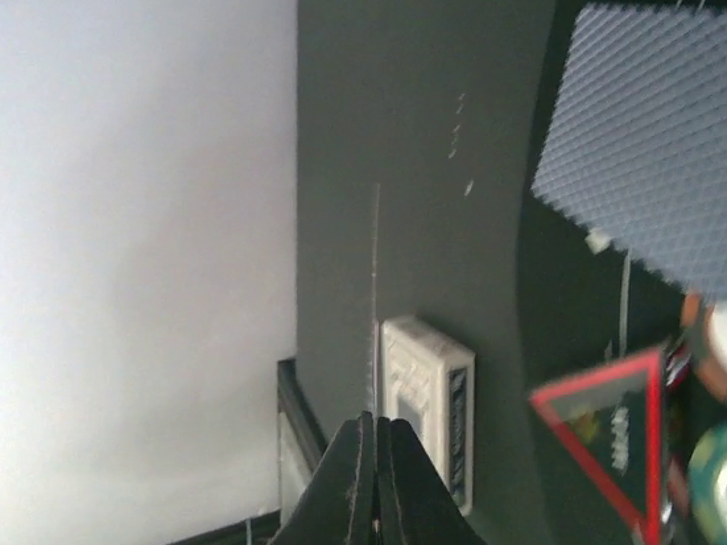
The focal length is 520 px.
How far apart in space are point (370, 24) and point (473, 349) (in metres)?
0.198

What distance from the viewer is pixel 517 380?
22.0cm

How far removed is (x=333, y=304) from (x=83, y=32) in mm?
310

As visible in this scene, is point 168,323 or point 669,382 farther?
point 168,323

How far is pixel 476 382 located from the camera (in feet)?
0.822

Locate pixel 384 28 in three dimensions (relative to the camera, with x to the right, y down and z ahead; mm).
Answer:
(12, -137, 286)

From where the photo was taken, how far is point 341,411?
46.1 cm

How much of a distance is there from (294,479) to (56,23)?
0.552m

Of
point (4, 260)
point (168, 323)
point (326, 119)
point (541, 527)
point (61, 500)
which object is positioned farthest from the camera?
point (61, 500)

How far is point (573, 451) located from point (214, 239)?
17.85 inches

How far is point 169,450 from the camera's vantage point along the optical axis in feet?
2.150

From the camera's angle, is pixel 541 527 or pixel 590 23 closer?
pixel 590 23

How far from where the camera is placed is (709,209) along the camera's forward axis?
0.397 ft

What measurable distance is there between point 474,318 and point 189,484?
1.938 ft

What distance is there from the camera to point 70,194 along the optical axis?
0.481 meters

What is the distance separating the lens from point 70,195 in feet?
1.581

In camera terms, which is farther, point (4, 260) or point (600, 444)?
point (4, 260)

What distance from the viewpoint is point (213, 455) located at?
0.684 metres

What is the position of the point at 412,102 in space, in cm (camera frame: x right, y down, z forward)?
(2.6, -8.9, 26.9)

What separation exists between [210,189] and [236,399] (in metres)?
0.279

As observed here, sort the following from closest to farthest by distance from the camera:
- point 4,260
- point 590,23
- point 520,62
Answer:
1. point 590,23
2. point 520,62
3. point 4,260

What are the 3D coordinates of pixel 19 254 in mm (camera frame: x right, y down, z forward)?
(-330, -18, 488)

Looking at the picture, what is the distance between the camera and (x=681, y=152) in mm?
128
